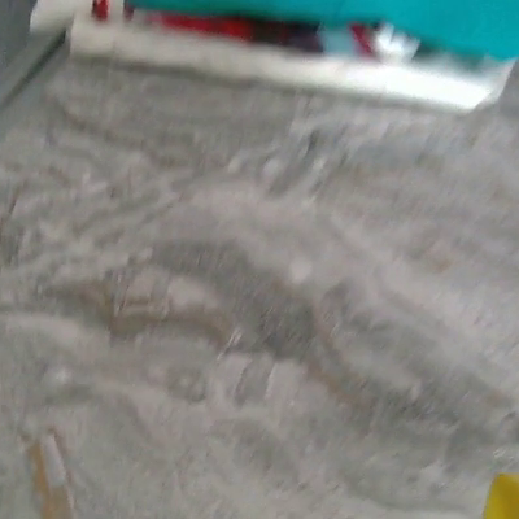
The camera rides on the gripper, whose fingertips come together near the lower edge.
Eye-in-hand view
[request] How far away along the pointing direction is the teal t-shirt at pixel (414, 18) from the gripper fingertips?
1: 250 mm 2: 559 mm 3: 374 mm 4: 168 mm
[reply] 1
[request] Estimate the sideways and vertical offset of the teal t-shirt at pixel (414, 18) from the gripper's line of sight.
1: left by 99 mm, down by 98 mm 2: right by 99 mm, down by 98 mm 3: left by 99 mm, up by 98 mm 4: right by 99 mm, up by 98 mm
[reply] 4
